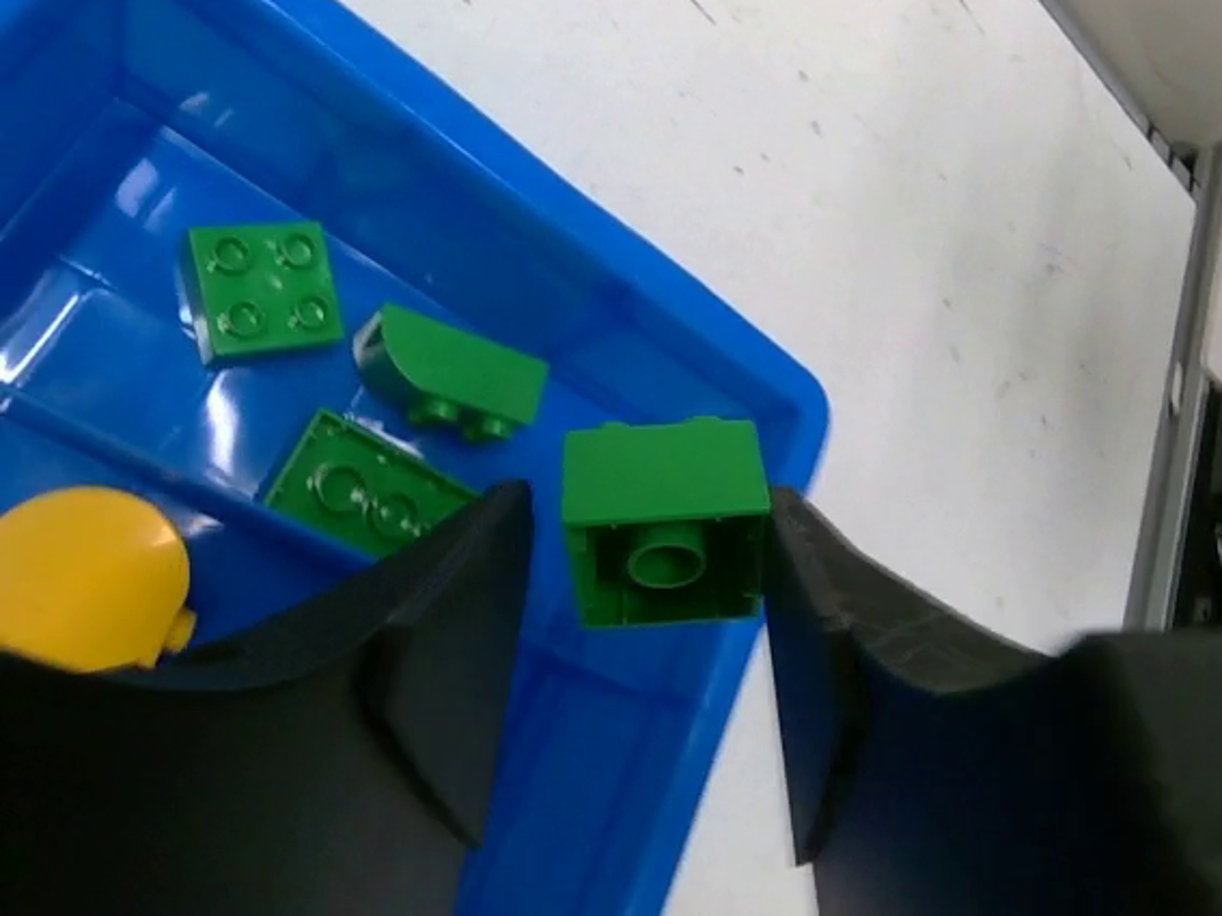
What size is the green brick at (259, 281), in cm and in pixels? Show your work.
Actual size ≈ 3.2 cm
Opposite edges: (250, 228), (272, 353)
Size in pixels = √((272 − 250)² + (353 − 228)²) = 127 px
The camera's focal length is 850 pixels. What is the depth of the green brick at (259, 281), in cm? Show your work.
Distance = focal length × actual size ÷ size in pixels = 850 × 3.2 ÷ 127 = 21.4 cm
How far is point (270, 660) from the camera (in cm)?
7.1
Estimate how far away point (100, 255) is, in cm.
20.7
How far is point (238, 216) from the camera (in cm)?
22.5
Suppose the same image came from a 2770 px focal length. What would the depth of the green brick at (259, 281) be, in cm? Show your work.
Distance = focal length × actual size ÷ size in pixels = 2770 × 3.2 ÷ 127 = 69.8 cm
